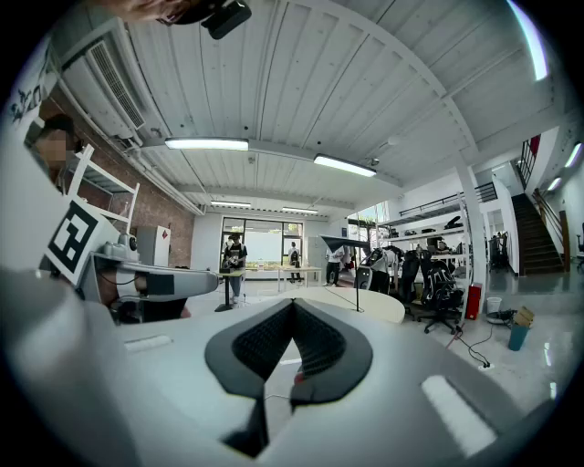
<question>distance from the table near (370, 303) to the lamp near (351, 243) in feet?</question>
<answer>1.5 ft</answer>
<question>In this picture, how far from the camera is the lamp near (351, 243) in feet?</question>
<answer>2.3 ft</answer>
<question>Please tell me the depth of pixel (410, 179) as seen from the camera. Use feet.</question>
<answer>7.2 ft</answer>
